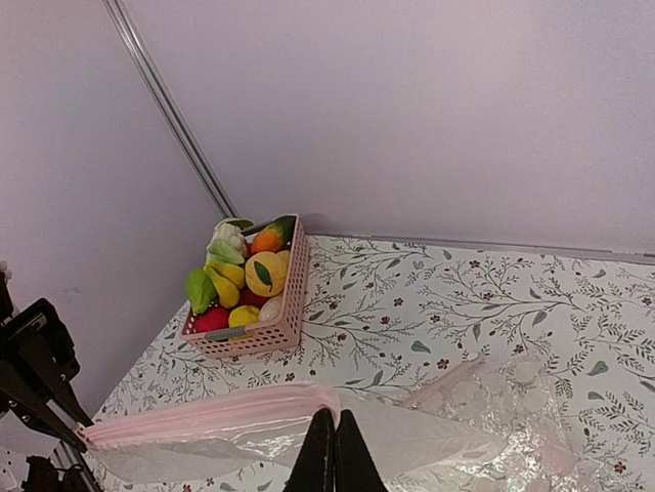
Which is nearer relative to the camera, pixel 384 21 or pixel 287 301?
pixel 384 21

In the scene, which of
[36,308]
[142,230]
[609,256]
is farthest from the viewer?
[142,230]

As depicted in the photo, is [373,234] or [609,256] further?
[373,234]

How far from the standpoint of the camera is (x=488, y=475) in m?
0.305

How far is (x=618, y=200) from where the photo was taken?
0.403m

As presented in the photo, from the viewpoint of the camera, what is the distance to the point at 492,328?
0.452m

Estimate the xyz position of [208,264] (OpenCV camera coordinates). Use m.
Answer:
(-0.198, 0.034, 0.551)

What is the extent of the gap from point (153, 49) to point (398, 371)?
0.831 metres

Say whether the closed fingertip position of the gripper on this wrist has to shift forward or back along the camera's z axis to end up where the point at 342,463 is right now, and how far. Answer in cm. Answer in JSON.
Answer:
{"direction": "back", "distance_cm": 2.8}

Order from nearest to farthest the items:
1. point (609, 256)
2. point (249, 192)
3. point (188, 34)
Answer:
point (609, 256)
point (188, 34)
point (249, 192)

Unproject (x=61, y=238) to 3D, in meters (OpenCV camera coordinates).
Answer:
(-0.556, -0.013, 0.580)

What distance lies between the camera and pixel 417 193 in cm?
60.6

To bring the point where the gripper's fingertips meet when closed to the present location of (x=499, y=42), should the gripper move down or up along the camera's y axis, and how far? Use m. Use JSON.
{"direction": "up", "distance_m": 0.314}

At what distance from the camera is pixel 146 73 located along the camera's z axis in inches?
27.03

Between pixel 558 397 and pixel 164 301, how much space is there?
2.746 ft

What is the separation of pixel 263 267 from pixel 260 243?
3.96 inches

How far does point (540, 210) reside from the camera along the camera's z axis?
49.6 centimetres

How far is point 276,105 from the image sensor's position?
2.038 ft

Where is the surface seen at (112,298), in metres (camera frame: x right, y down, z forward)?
(-0.494, 0.124, 0.684)

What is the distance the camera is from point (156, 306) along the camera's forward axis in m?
0.781

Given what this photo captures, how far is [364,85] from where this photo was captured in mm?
512

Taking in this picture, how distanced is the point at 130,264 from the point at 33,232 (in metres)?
0.247

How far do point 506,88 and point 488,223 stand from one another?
245 mm

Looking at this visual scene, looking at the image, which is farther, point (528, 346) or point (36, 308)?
point (528, 346)

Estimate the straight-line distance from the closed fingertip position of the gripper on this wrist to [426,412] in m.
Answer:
0.361

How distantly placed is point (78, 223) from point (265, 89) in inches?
18.97

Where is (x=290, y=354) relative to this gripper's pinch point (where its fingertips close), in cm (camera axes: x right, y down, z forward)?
(-6.6, 13.0, 46.6)
